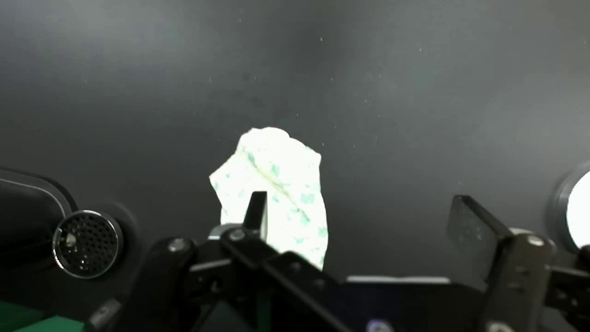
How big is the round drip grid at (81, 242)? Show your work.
Real size ≈ 9.4 cm
Edges: (53, 236), (120, 252)
Apparent size = √((120 - 53)² + (252 - 236)²) = 69 px
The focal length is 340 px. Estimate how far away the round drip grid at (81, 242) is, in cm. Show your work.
Depth = focal length · real size / apparent size = 340 · 9.4 / 69 = 46.3 cm
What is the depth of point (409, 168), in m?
0.49
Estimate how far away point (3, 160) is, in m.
0.49
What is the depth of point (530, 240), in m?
0.12
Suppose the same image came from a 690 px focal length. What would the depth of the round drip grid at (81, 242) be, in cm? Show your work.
Depth = focal length · real size / apparent size = 690 · 9.4 / 69 = 94.0 cm
